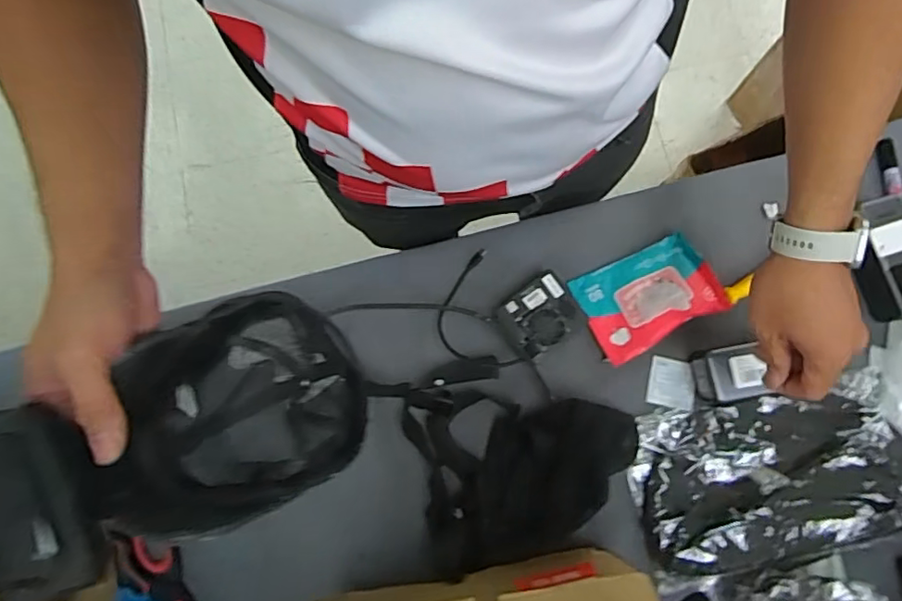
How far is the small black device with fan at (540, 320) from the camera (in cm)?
59.5
